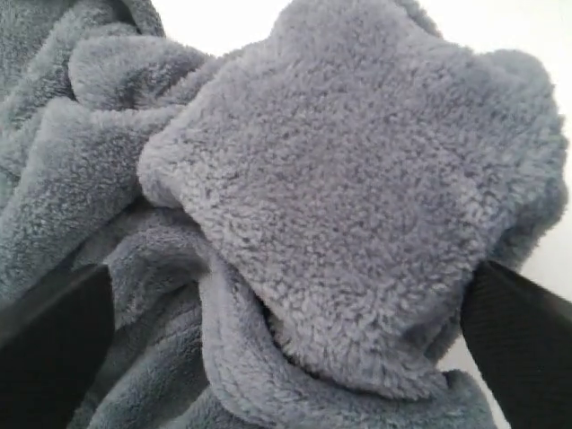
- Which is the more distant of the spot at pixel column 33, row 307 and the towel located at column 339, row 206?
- I think the towel located at column 339, row 206.
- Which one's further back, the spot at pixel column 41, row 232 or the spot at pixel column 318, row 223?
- The spot at pixel column 41, row 232, I'd say.
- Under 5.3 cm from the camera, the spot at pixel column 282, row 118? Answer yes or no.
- No
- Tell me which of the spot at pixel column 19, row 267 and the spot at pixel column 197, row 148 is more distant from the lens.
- The spot at pixel column 19, row 267 is further.
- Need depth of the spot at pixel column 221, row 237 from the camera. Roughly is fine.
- The depth is 12 cm.
